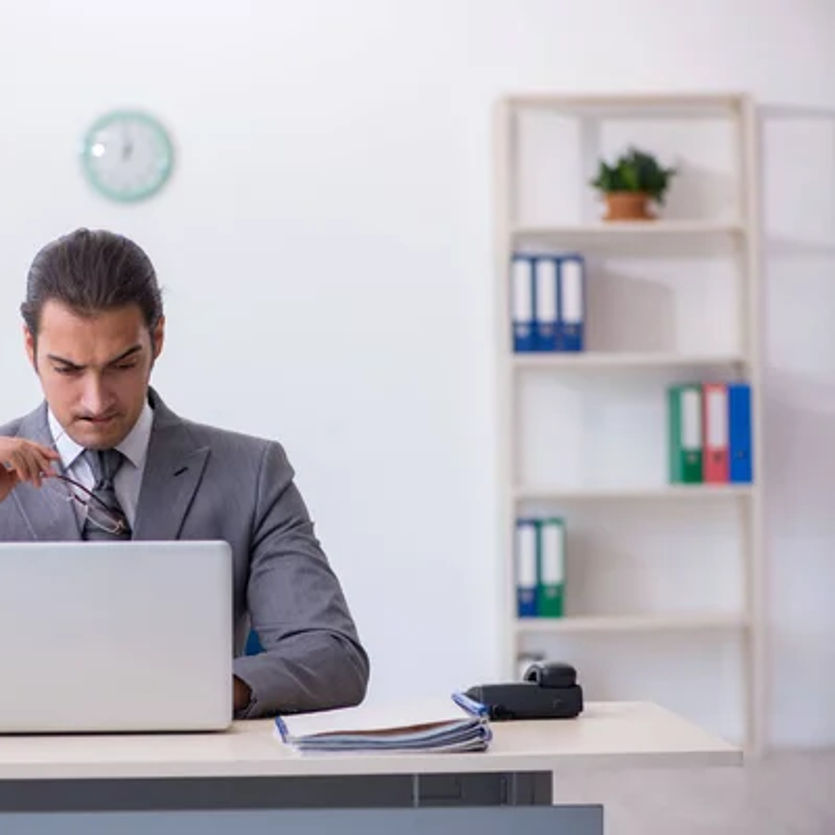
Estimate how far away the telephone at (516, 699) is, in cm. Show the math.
Edges: (463, 693), (582, 689)
Real size parallel to the image plane: about 15.7 cm
Size in the image = sqrt((582 - 463)^2 + (693 - 689)^2) = 119 px
Focal length: about 1670 px
Depth = focal length * real size / size in the image = 1670 * 15.7 / 119 = 220.3 cm
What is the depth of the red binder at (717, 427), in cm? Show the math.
Edges: (715, 383), (715, 484)
Real size parallel to the image plane: about 31.2 cm
Size in the image = 484 - 383 = 101 px
Depth = focal length * real size / size in the image = 1670 * 31.2 / 101 = 515.9 cm
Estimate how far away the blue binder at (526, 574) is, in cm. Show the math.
Edges: (527, 518), (526, 617)
Real size parallel to the image plane: about 30.1 cm
Size in the image = sqrt((527 - 526)^2 + (617 - 518)^2) = 99 px
Depth = focal length * real size / size in the image = 1670 * 30.1 / 99 = 507.7 cm
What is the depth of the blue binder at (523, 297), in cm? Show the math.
Edges: (522, 253), (523, 351)
Real size parallel to the image plane: about 30.0 cm
Size in the image = sqrt((523 - 522)^2 + (351 - 253)^2) = 98 px
Depth = focal length * real size / size in the image = 1670 * 30.0 / 98 = 511.2 cm
